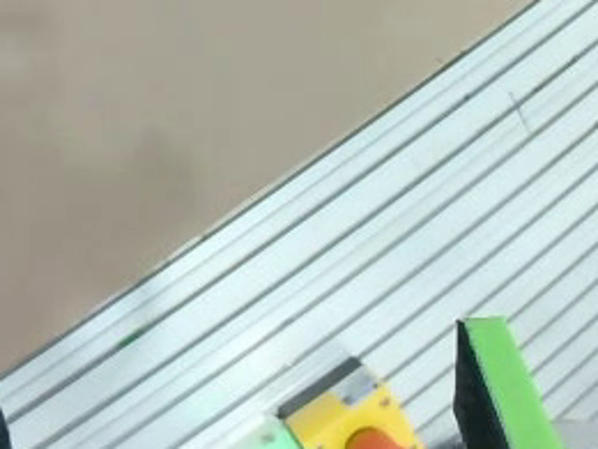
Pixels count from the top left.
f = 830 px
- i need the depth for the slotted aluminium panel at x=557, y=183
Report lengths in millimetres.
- The depth is 671 millimetres.
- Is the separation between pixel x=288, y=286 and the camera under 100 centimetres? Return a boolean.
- True
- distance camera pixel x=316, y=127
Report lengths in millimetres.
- Somewhere near 441 millimetres.
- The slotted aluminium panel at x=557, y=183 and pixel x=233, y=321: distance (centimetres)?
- 28.9 centimetres or so.
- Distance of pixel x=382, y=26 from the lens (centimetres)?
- Its depth is about 44.1 centimetres.
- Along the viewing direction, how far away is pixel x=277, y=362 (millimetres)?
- 618 millimetres from the camera.
